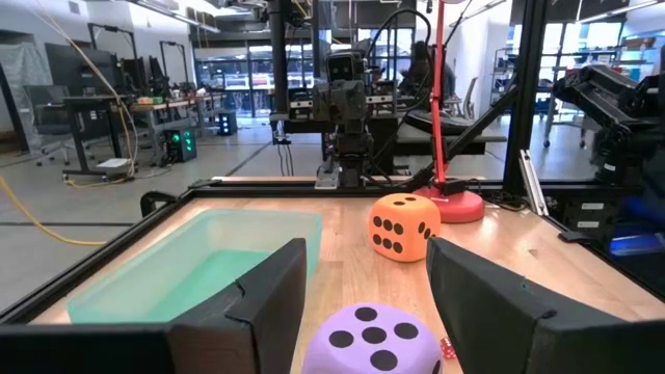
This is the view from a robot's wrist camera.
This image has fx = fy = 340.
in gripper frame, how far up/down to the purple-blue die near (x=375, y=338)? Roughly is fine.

12 centimetres down.

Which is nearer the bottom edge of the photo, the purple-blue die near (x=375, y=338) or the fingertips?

The purple-blue die near (x=375, y=338).

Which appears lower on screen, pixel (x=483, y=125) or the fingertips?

The fingertips.

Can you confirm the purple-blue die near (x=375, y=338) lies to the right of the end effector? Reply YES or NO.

YES.

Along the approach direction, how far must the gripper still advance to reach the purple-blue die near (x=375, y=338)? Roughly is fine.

8 centimetres.

